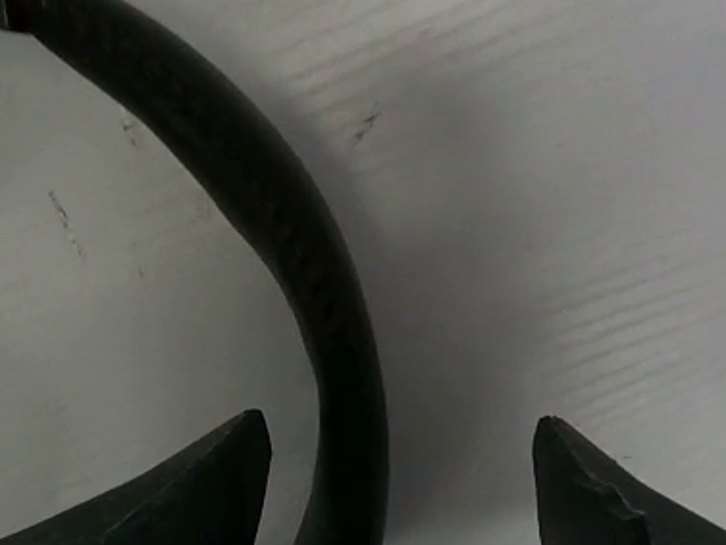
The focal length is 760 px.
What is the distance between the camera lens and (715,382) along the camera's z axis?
160 millimetres

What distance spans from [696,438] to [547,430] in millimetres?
44

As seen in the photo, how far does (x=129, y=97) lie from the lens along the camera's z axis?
0.148 metres

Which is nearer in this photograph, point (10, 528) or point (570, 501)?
point (570, 501)

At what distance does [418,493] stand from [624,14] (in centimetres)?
11.0

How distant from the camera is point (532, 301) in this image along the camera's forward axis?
160 mm

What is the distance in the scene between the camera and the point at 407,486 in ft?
0.555

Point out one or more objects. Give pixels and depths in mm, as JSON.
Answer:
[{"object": "headband", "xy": [336, 341], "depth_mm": 145}]

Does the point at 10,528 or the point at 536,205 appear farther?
the point at 10,528

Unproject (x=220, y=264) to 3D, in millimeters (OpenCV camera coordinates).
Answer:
(-30, -1, 163)

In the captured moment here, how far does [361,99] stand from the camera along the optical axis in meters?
0.155

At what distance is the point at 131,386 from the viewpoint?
16.9cm

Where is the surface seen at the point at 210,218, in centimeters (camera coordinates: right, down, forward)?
(-3.1, -1.1, 16.1)

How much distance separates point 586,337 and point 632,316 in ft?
0.036

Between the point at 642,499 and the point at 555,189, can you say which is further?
the point at 555,189

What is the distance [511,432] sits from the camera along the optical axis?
0.165 metres

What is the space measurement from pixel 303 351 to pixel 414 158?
47 millimetres

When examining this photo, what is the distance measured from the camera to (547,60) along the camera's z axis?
0.151 metres
